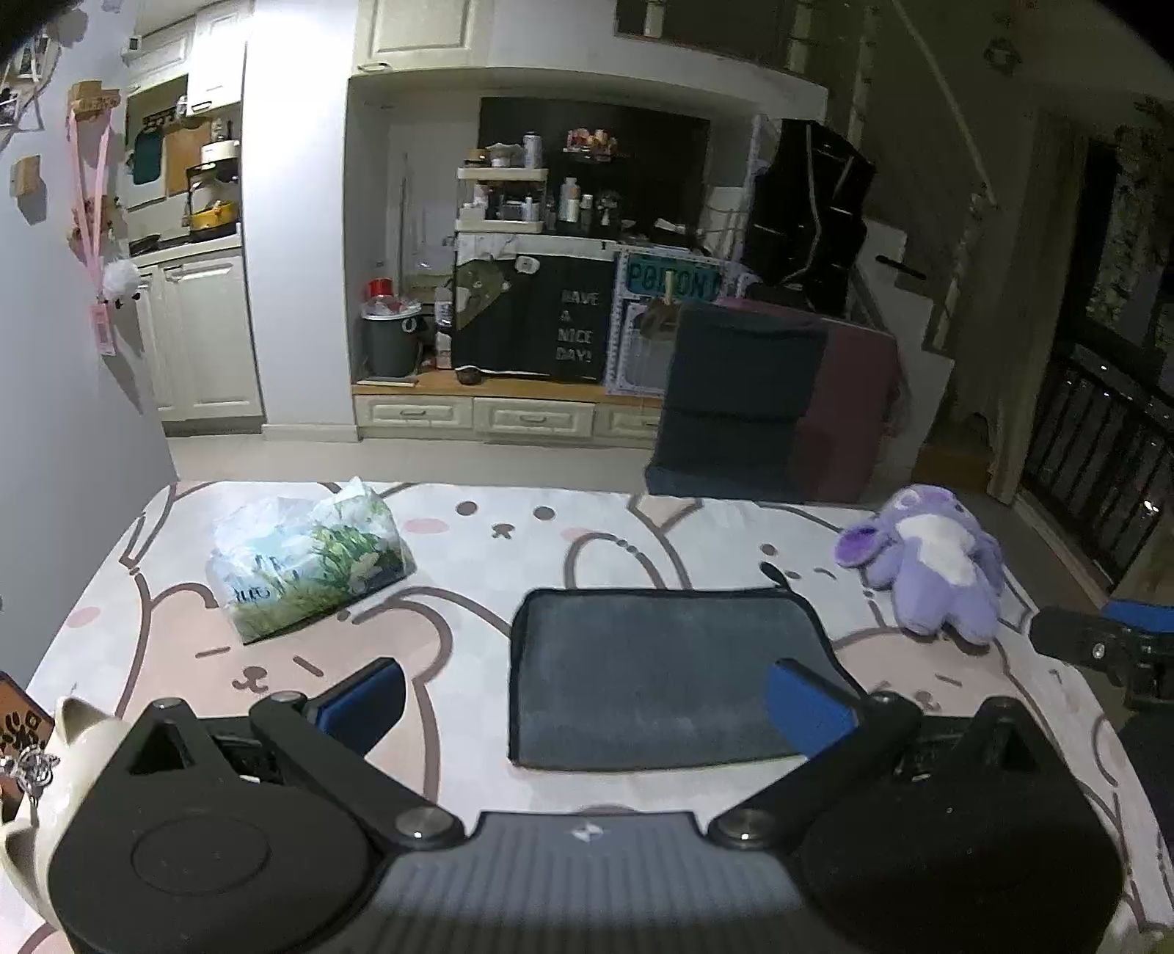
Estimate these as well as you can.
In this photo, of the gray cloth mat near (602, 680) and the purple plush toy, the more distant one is the purple plush toy.
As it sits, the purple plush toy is 91 mm tall.
